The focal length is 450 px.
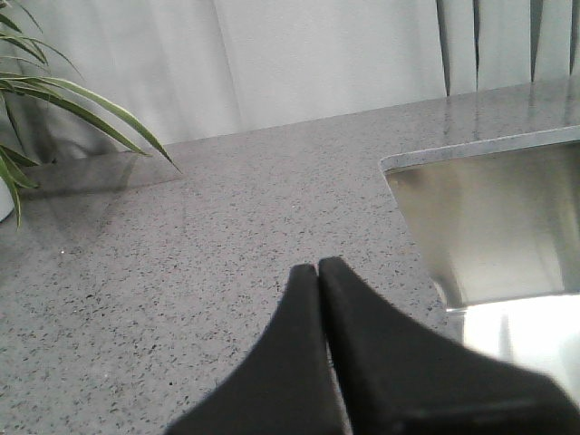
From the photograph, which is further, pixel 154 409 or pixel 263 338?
pixel 154 409

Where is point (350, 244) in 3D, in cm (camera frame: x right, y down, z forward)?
(5.0, 3.2, 31.8)

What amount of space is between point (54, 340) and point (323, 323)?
0.25 m

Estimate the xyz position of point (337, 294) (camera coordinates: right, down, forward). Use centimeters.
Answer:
(1.3, 2.1, 10.0)

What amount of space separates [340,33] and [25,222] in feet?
1.46

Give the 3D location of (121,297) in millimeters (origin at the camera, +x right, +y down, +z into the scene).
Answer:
(-110, 69, 314)

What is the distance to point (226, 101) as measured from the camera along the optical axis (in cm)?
64.9

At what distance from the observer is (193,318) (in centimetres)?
27.7

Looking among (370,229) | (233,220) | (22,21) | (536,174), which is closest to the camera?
(370,229)

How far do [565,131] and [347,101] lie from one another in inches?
10.79

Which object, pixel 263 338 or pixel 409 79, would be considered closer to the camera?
pixel 263 338

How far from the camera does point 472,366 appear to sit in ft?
0.22

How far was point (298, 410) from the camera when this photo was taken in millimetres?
61

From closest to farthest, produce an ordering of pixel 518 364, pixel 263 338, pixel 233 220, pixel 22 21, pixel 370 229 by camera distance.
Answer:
1. pixel 263 338
2. pixel 518 364
3. pixel 370 229
4. pixel 233 220
5. pixel 22 21

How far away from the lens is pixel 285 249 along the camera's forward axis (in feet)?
1.07

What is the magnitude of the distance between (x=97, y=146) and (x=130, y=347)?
467 millimetres

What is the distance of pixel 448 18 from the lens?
0.58 meters

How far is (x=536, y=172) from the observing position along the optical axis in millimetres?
461

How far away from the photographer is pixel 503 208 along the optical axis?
46.9 cm

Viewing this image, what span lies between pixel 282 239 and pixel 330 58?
14.19 inches

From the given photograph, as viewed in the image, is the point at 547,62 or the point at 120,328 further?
the point at 547,62

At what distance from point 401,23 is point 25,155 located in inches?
22.28

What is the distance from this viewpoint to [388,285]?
0.27m
